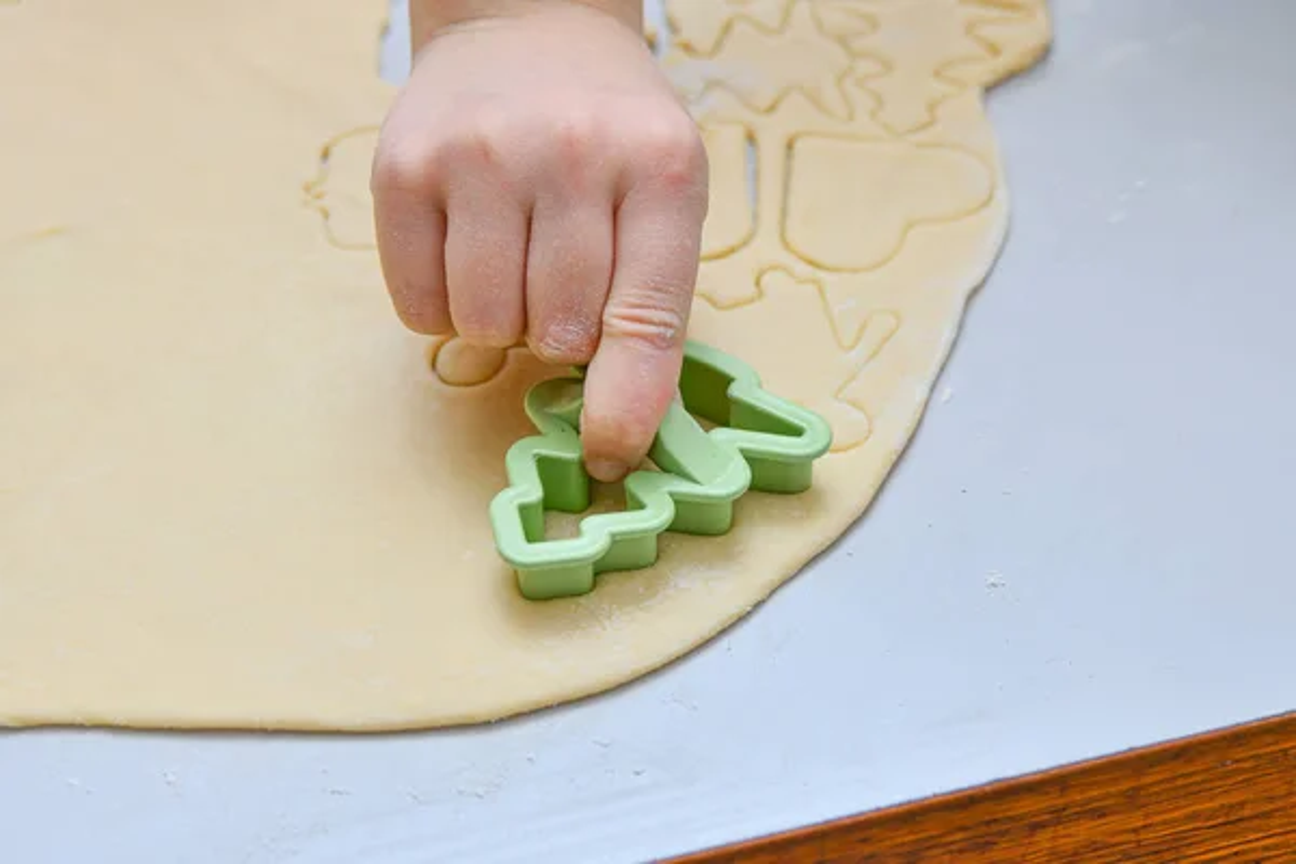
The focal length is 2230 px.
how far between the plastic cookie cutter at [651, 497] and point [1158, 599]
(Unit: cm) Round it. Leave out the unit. 9
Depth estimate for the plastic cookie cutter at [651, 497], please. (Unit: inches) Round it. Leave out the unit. 15
